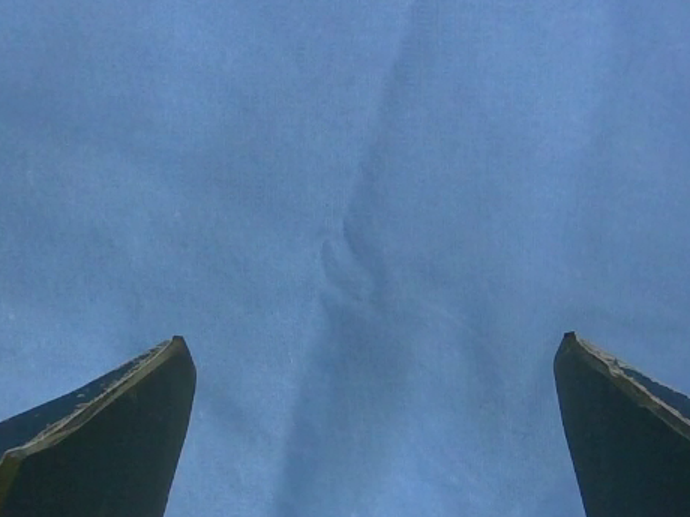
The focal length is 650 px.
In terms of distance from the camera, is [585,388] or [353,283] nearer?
[585,388]

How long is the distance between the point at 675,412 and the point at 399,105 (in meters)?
0.183

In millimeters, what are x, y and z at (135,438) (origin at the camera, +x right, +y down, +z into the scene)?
(-37, 32, 115)

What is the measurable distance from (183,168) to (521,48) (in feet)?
0.464

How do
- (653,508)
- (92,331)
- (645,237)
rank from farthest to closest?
(645,237) > (92,331) > (653,508)

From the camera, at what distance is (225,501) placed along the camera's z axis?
237 millimetres

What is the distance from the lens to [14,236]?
0.787ft

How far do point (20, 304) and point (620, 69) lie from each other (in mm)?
250

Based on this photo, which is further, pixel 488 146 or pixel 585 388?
pixel 488 146

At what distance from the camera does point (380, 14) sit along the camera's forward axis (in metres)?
0.257

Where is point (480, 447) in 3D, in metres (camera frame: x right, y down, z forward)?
(0.053, 0.073, 0.247)

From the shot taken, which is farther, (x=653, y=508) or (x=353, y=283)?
(x=353, y=283)

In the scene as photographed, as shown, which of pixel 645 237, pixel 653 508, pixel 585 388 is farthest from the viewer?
pixel 645 237

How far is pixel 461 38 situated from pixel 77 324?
0.183m

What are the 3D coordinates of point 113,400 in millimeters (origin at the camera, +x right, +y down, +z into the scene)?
(-37, 23, 106)

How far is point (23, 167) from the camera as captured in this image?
0.794 ft

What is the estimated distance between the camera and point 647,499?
0.096 m

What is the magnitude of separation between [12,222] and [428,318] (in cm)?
15.6

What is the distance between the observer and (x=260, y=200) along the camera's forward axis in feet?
0.812

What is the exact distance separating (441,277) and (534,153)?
6.3 centimetres

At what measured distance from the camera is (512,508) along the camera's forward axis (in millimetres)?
246

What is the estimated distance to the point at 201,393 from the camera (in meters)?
0.240

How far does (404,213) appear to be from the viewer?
251 millimetres
